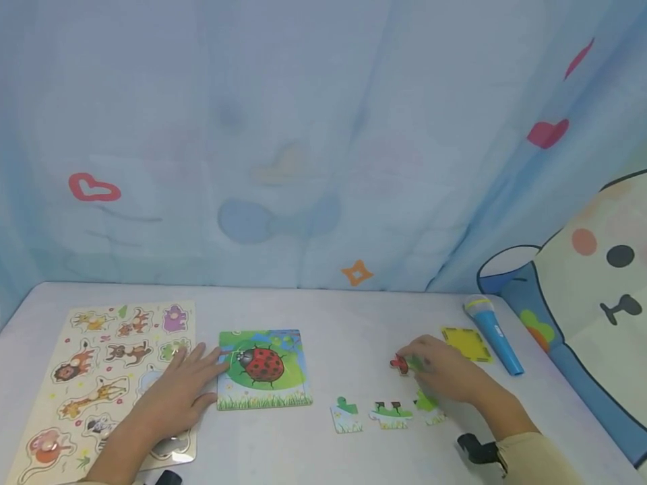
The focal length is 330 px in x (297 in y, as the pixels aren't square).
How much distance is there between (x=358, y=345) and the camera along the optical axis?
2.073ft

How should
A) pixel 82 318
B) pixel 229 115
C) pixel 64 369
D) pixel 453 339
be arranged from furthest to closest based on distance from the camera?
pixel 453 339 > pixel 82 318 > pixel 64 369 > pixel 229 115

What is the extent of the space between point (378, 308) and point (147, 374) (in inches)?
18.38

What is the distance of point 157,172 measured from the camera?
1.485 feet

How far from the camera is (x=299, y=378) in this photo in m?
0.55

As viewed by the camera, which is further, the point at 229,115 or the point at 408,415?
the point at 408,415

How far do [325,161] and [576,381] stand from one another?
630 mm

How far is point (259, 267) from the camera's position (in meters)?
0.66

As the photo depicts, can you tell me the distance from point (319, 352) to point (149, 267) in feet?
1.21

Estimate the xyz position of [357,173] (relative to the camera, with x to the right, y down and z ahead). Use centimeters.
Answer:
(5.1, -11.7, 51.9)

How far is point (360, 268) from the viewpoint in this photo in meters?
0.68

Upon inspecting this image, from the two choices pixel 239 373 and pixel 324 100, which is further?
pixel 239 373

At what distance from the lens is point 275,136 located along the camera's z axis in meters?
0.44

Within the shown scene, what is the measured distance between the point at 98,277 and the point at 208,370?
0.32 m

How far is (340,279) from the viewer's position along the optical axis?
71.3 centimetres

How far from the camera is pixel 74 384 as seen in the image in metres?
0.46

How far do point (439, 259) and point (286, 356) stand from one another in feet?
1.23

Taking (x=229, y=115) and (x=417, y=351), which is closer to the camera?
(x=229, y=115)

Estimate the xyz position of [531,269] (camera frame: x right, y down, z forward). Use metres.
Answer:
(0.436, 0.065, 0.763)

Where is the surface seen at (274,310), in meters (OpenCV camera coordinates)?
(-0.100, 0.152, 0.662)

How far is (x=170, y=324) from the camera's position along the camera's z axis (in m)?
0.57

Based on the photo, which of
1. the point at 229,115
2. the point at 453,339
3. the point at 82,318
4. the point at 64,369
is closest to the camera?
the point at 229,115

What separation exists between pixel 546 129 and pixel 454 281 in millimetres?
363
